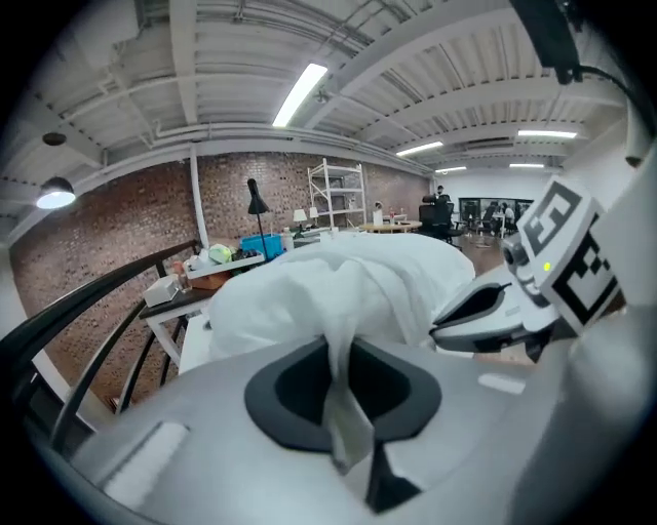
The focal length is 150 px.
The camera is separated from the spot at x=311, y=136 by 2.5 m.
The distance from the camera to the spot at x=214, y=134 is 1.7 m.
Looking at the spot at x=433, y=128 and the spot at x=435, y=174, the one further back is the spot at x=435, y=174.
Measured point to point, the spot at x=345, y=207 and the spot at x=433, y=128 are 3.1 m apart.
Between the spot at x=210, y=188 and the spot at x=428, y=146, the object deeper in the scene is the spot at x=428, y=146.
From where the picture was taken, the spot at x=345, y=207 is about 3.7 m away.
